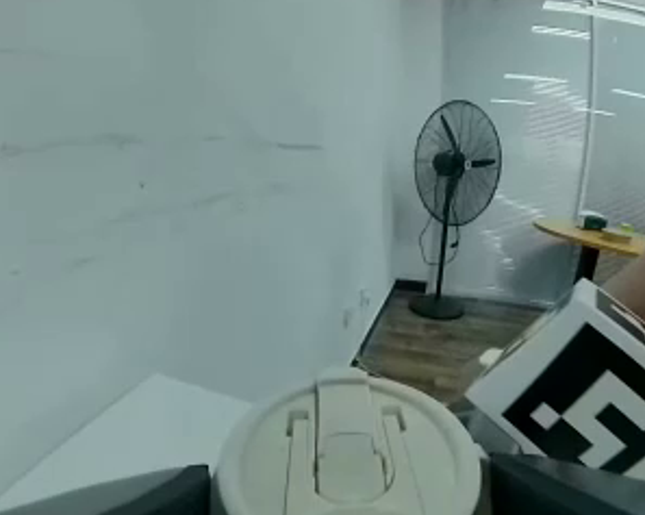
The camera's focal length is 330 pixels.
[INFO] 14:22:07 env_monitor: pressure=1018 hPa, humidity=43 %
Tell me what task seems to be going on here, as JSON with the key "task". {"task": "gripping or moving a container with an off-white lid"}
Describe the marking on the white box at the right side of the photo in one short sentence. It has a black-and-white square marker pattern, like a fiducial tag.
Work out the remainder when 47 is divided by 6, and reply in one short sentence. The remainder is 5.
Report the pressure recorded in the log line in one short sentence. The recorded pressure is 1018 hPa.
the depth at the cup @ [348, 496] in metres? 0.06
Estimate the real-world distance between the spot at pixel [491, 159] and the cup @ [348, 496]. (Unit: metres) 2.37
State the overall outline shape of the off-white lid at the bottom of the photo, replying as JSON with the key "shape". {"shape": "round"}
